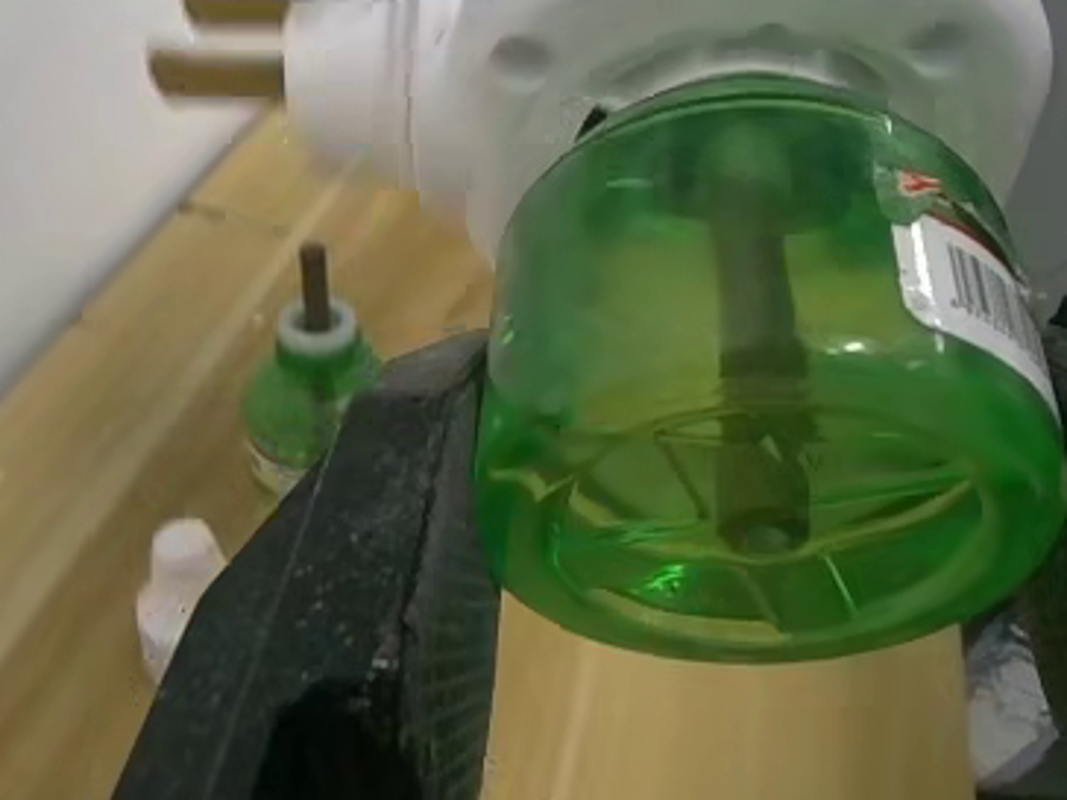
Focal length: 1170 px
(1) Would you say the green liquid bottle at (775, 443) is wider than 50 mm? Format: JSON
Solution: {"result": false}
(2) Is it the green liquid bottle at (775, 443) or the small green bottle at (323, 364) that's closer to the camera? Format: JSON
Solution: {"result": "green liquid bottle"}
